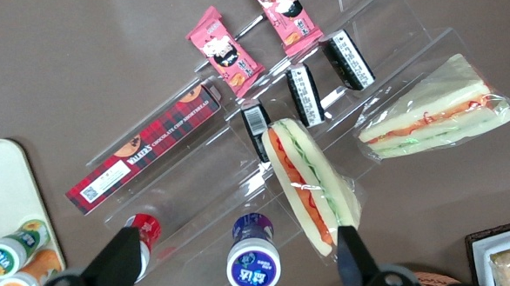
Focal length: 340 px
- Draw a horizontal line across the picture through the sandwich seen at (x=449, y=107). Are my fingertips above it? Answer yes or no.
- No
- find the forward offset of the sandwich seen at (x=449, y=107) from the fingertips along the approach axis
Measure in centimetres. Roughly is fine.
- 17 centimetres
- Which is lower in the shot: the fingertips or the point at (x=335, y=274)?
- The point at (x=335, y=274)
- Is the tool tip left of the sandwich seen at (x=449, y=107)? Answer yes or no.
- Yes
